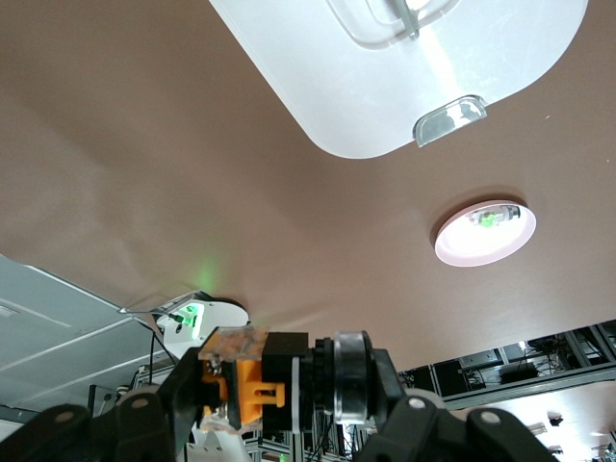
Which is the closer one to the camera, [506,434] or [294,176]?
[506,434]

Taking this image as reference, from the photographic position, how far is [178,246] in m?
0.683

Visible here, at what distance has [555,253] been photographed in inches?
31.01

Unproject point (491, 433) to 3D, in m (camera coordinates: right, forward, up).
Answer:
(0.047, 0.097, -0.052)

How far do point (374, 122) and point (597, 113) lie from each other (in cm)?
40.0

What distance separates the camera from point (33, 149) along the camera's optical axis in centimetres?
50.5

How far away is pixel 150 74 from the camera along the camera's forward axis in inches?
17.29

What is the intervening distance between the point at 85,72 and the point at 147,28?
9.9 cm

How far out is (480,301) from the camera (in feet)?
3.037

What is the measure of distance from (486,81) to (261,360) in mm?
298

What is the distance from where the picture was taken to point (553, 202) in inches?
26.09

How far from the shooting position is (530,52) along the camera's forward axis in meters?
0.295

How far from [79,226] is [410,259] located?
2.017ft

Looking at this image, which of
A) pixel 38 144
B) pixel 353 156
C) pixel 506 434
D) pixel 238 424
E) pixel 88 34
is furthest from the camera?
pixel 38 144

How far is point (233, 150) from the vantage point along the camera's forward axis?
530mm

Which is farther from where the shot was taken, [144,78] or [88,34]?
[144,78]

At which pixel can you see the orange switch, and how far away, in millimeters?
(252,389), 135 millimeters

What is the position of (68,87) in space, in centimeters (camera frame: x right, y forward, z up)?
(-29.1, 44.4, 17.8)
